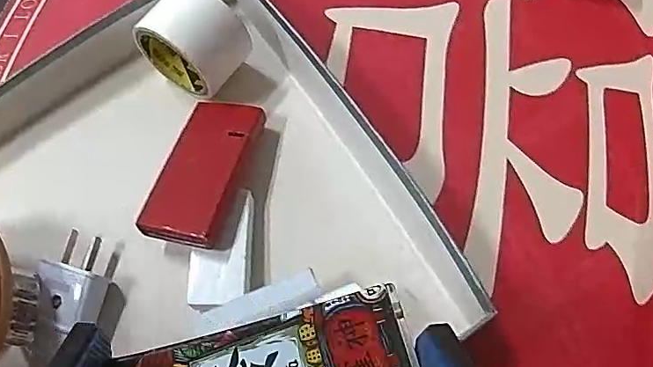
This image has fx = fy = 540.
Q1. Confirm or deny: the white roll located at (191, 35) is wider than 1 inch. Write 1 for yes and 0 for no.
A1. 1

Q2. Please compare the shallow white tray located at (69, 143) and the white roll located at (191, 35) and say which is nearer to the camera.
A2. white roll

